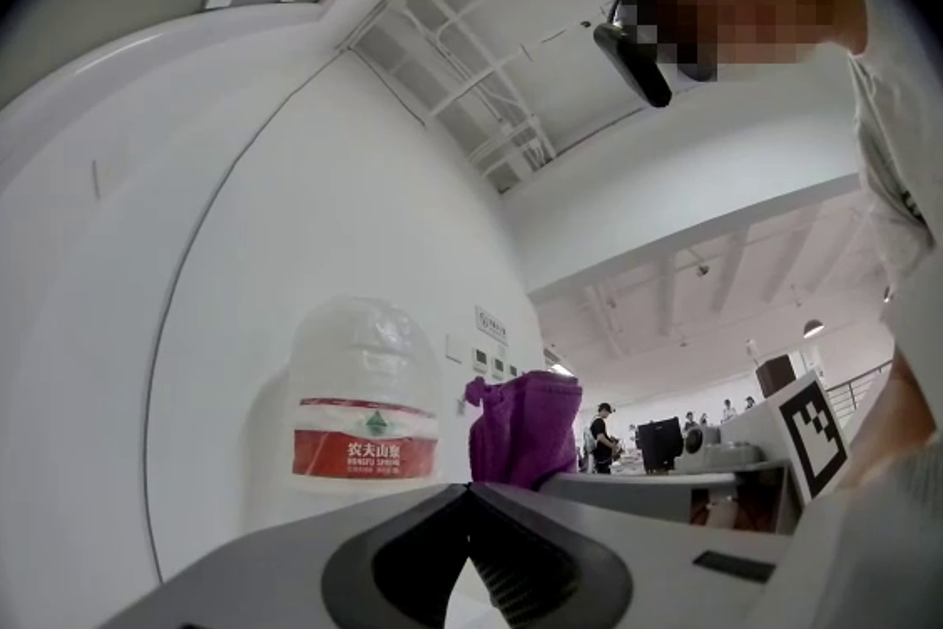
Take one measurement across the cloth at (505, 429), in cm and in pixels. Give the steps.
Physical size ≈ 5.2 cm
Endpoints: (470, 429), (572, 429)
Size in the image = 572 - 470 = 102 px
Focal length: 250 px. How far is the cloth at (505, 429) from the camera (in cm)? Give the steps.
Distance from the camera = focal length * physical size / size in the image = 250 * 5.2 / 102 = 12.7 cm
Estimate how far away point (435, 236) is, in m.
1.018
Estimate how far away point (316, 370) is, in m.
0.314
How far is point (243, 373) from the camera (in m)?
0.366
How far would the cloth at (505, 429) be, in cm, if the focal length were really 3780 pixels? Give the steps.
Distance from the camera = focal length * physical size / size in the image = 3780 * 5.2 / 102 = 192.7 cm
